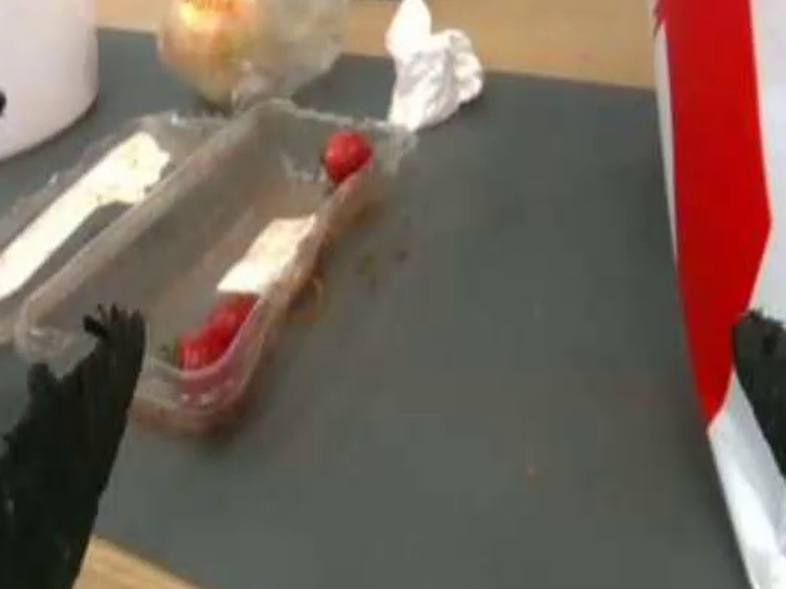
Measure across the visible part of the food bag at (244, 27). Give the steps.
Real size: about 11.9 cm
Endpoints: (169, 9), (340, 51)
Apparent size = sqrt((340 - 169)^2 + (51 - 9)^2) = 176 px
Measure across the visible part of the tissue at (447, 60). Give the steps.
Real size: about 5.8 cm
Endpoints: (395, 63), (478, 59)
Apparent size = sqrt((478 - 395)^2 + (63 - 59)^2) = 83 px
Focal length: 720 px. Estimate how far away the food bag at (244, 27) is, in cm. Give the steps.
Depth = focal length * real size / apparent size = 720 * 11.9 / 176 = 48.7 cm
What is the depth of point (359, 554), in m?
0.240
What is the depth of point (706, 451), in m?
0.263
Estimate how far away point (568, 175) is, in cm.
41.9
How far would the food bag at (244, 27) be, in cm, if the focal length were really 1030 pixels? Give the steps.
Depth = focal length * real size / apparent size = 1030 * 11.9 / 176 = 69.6 cm
